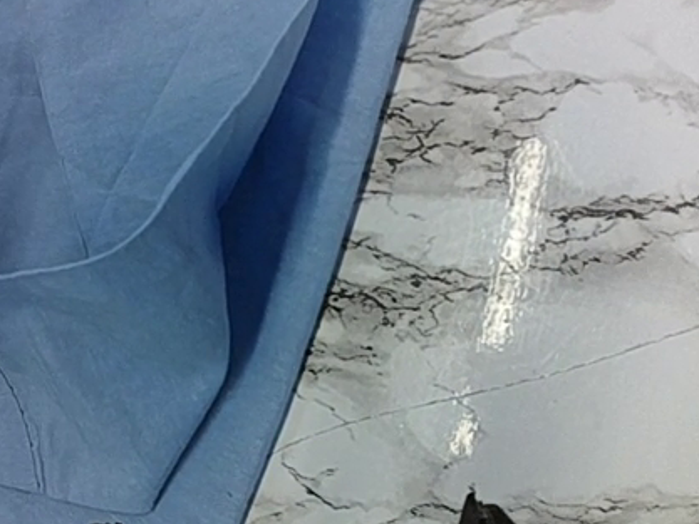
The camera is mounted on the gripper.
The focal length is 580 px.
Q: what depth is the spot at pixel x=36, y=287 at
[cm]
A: 15.2cm
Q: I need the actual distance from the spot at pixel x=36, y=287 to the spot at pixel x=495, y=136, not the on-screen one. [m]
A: 0.160m
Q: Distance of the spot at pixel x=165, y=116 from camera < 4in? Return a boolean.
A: False
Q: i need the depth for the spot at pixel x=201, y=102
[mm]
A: 220mm
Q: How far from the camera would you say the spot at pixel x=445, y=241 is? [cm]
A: 19.7cm
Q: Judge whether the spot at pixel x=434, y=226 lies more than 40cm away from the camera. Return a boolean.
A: False
